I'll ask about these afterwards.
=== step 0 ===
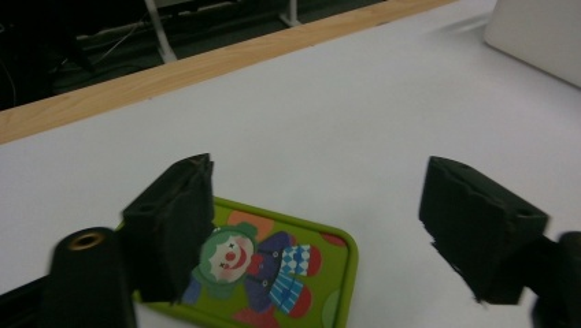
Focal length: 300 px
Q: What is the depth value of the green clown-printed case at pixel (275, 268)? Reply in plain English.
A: About 173 mm from the camera.
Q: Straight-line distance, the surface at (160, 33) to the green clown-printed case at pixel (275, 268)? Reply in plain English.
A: Approximately 1592 mm.
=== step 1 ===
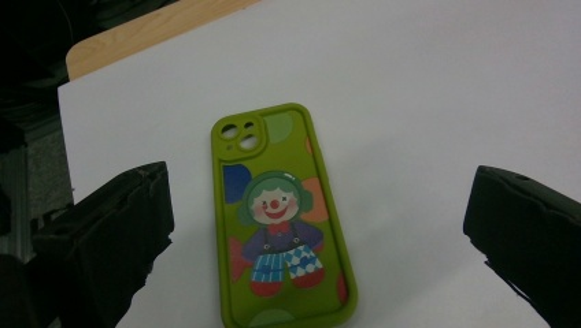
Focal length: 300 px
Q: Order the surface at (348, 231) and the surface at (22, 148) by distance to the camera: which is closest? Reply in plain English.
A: The surface at (348, 231) is closer to the camera.
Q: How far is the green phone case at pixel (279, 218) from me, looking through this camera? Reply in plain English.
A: Depth: 184 mm.
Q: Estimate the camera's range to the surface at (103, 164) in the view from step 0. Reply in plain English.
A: I'd estimate 243 mm.
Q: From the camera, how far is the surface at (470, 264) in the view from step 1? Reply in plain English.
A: Depth: 168 mm.
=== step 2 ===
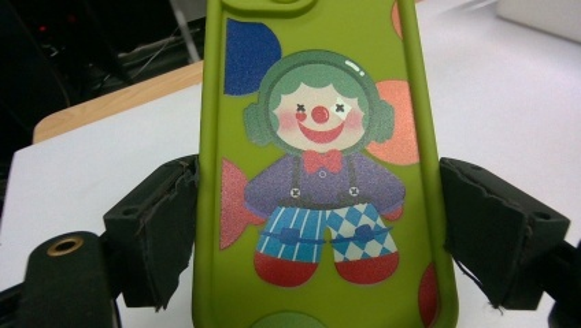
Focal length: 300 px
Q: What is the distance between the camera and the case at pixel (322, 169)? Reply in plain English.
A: Roughly 85 mm from the viewpoint.
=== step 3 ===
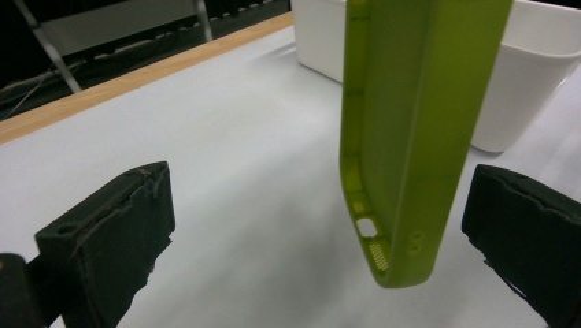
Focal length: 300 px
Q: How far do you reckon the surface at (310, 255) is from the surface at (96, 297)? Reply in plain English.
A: Roughly 159 mm.
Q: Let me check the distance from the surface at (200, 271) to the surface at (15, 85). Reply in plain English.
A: Estimated: 2156 mm.
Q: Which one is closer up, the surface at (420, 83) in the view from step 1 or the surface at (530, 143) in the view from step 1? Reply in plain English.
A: The surface at (530, 143) in the view from step 1 is nearer the lens.
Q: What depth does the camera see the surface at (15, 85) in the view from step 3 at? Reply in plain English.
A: 1668 mm from the camera.
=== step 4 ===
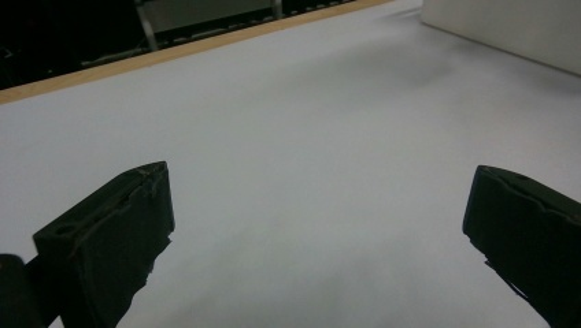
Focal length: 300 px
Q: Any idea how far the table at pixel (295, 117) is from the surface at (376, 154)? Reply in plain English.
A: ~85 mm
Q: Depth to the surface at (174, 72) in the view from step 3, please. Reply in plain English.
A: 437 mm, roughly.
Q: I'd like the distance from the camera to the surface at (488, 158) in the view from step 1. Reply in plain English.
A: It's 197 mm away.
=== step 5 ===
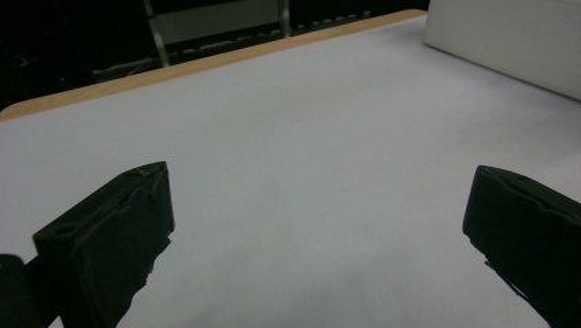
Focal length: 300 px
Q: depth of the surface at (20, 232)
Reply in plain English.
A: It's 213 mm away.
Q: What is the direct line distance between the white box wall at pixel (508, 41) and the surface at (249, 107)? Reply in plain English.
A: ~323 mm
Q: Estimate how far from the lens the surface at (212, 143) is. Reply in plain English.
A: Its depth is about 288 mm.
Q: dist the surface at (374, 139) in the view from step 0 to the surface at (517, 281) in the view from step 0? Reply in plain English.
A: It comes to 192 mm.
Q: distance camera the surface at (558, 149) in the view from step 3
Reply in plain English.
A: Around 262 mm.
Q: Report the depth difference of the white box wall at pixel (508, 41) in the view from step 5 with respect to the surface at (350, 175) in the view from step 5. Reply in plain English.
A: That's about 107 mm.
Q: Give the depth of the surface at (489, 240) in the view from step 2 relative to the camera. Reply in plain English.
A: It's about 67 mm away.
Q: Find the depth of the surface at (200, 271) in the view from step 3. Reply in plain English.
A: Close to 200 mm.
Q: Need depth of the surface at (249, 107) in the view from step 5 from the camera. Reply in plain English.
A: About 338 mm from the camera.
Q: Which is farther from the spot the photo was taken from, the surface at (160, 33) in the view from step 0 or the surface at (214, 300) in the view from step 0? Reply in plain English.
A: That would be the surface at (160, 33) in the view from step 0.
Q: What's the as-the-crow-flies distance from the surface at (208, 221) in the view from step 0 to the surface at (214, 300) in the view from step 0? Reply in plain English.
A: Close to 90 mm.
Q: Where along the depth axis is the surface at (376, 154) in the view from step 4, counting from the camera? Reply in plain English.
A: I'd say 239 mm.
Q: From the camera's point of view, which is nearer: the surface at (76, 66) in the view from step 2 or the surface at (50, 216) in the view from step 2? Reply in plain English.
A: The surface at (50, 216) in the view from step 2 is nearer.
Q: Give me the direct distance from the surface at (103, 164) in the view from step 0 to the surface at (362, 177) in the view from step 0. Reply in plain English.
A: Around 210 mm.
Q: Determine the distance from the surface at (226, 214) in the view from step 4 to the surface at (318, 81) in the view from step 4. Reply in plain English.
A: Roughly 195 mm.
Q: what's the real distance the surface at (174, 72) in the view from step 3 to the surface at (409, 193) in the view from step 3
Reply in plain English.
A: It's about 439 mm.
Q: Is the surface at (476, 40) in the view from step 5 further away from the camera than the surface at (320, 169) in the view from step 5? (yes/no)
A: Yes.
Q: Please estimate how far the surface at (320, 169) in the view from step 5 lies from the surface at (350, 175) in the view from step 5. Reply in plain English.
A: My estimate is 26 mm.
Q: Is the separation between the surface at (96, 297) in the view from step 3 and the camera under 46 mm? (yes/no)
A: No.
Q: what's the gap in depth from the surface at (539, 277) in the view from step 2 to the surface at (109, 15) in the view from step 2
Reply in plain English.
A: About 1672 mm.
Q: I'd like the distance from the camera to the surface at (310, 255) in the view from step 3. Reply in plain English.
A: Close to 204 mm.
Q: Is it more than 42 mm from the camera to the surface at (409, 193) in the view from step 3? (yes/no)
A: Yes.
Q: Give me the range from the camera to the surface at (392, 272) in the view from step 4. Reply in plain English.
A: About 167 mm.
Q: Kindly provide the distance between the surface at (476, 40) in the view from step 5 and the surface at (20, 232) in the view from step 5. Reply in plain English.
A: About 519 mm.
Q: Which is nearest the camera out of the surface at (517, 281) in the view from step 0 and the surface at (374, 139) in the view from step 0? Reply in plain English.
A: The surface at (517, 281) in the view from step 0 sits closer.
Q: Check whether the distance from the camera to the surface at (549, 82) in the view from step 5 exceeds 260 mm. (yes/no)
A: Yes.
